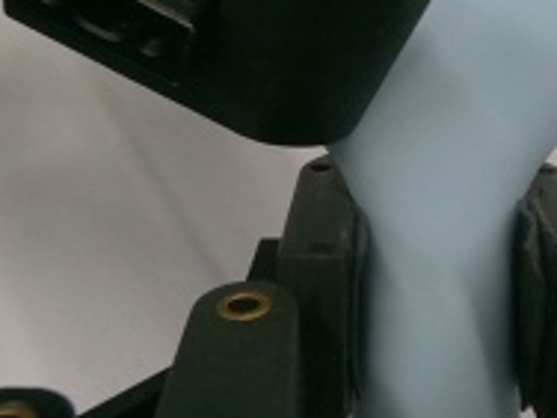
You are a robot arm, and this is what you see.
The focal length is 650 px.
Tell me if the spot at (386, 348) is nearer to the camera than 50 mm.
no
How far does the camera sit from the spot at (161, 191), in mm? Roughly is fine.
202
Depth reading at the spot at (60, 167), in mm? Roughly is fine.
210
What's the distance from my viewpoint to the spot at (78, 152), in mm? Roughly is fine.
213
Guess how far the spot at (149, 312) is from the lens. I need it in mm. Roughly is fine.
182
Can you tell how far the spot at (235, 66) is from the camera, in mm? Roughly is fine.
63
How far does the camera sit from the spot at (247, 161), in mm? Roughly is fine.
205
